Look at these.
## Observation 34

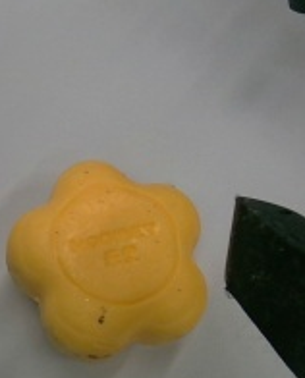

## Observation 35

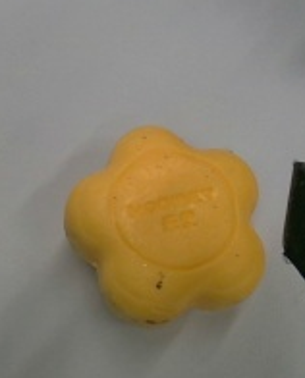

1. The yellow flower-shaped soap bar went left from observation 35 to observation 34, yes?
yes
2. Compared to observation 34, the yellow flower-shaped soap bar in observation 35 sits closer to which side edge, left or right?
right
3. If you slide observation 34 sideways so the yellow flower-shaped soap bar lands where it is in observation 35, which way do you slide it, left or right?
right
